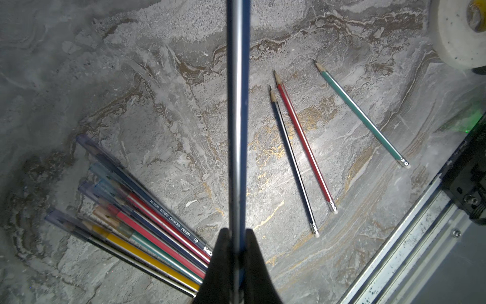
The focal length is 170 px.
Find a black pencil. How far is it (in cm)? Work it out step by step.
Pixel: (293, 160)
Edges: (269, 89), (316, 237)
Size in the image = sqrt((316 - 269)**2 + (237 - 89)**2) = 155 px
Real size ~ 18.4 cm
Depth = focal length * real size / size in the image = 170 * 18.4 / 155 = 20.2 cm
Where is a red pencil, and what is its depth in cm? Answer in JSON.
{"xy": [305, 142], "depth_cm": 20.5}
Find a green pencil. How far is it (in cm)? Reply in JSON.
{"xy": [361, 114], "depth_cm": 21.0}
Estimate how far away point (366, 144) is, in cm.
22.1
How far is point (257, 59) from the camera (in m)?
0.196
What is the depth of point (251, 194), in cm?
20.8
